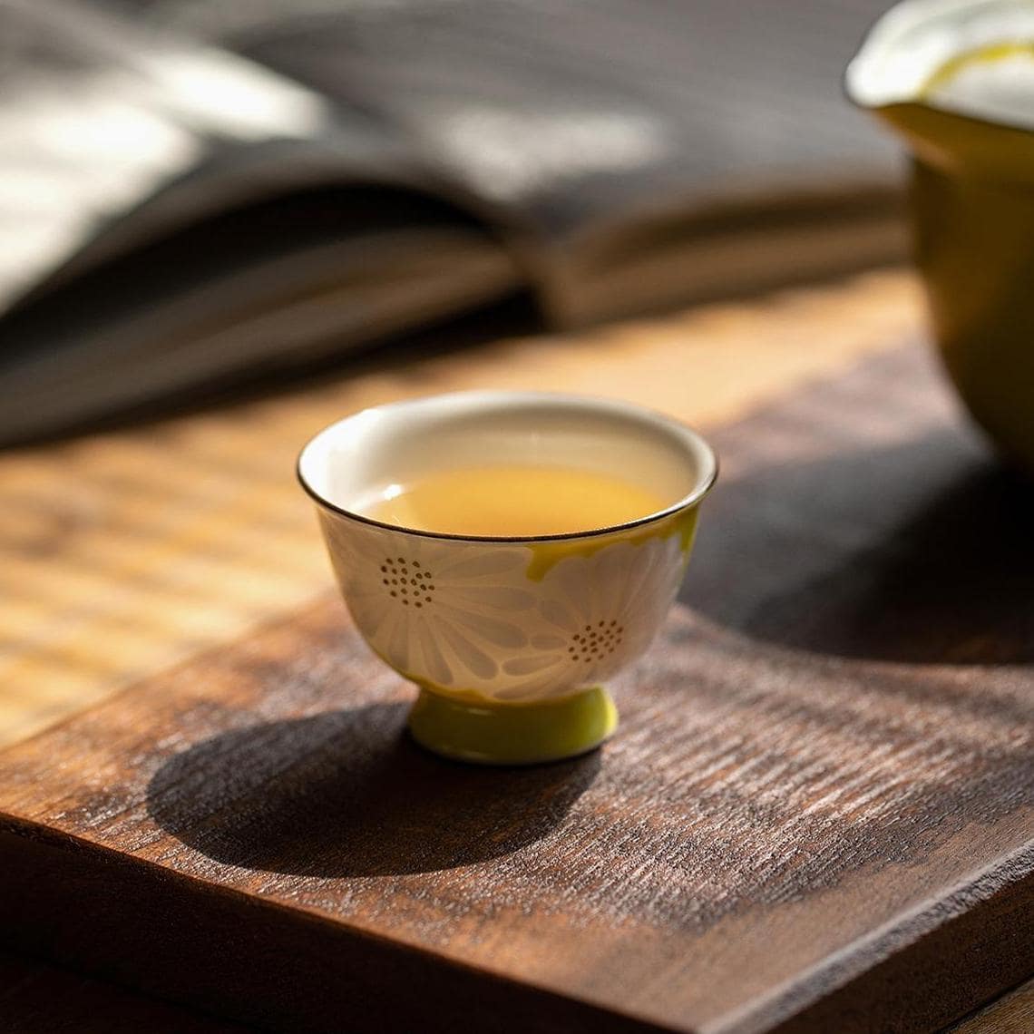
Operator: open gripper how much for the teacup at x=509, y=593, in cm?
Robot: Approximately 6.1 centimetres.
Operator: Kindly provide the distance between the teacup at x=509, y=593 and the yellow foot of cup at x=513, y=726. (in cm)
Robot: They're about 3.3 centimetres apart.
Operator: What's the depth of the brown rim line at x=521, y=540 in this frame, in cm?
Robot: Roughly 37.0 centimetres.
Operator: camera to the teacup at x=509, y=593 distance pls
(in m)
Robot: 0.376 metres, roughly.
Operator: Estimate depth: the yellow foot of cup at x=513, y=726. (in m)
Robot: 0.400 metres from the camera.
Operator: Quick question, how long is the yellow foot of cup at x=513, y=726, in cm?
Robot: It measures roughly 3.3 centimetres.
